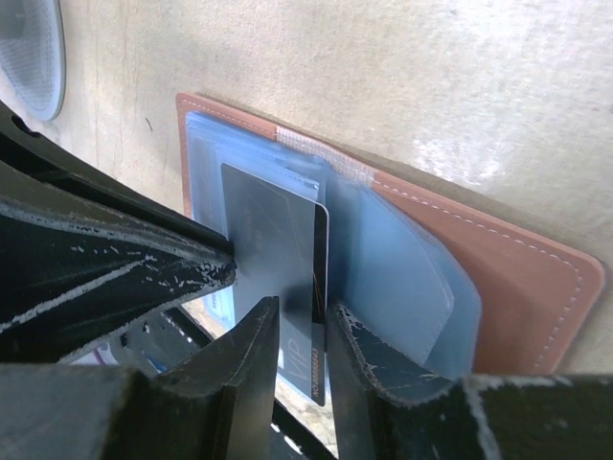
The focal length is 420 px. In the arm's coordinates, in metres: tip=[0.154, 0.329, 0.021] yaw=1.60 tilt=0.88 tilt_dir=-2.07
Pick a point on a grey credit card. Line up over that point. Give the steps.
Grey credit card: at (277, 220)
Spot straight below the gripper: (304, 307)
Offset right in the image ~ -0.012 m
Offset up in the image ~ 0.030 m
Image right, in the arm's axes = (cos(yaw), sin(yaw)) = (cos(1.60), sin(1.60)) = (-0.029, 1.000)
Image up, in the arm's axes = (-sin(yaw), cos(yaw)) = (-1.000, -0.029)
Move = offset right * image right + offset up * image up = -0.012 * (-0.029, 1.000) + 0.030 * (-1.000, -0.029) = (-0.030, -0.013) m
Target = tip + move = (0.154, 0.329) + (-0.030, -0.013) = (0.124, 0.316) m
Distance to move = sqrt((-0.030)**2 + (-0.013)**2) = 0.033 m
Lined up before moving (within 0.02 m)? 0.033 >= 0.02, so no
